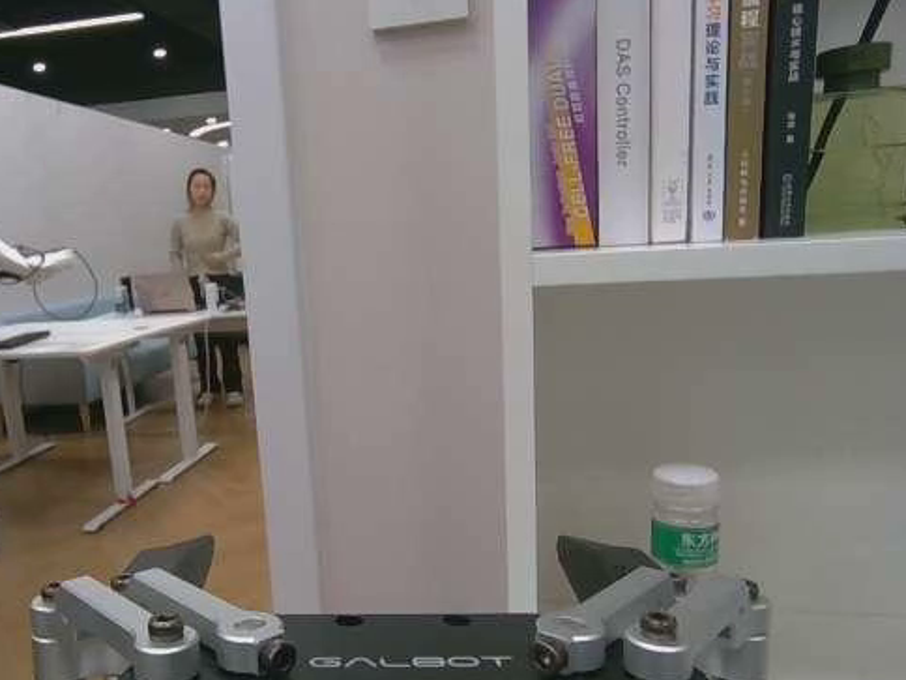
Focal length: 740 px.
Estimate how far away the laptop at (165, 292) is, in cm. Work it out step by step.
Real span ≈ 34.3 cm
Edges: (134, 294), (192, 292)
Span in the image = √((192 − 134)² + (294 − 292)²) = 58 px
Depth = focal length × real span ÷ span in the image = 740 × 34.3 ÷ 58 = 437.6 cm
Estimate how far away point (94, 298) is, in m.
4.33
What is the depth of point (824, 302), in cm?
61.0
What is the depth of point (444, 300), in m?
0.68
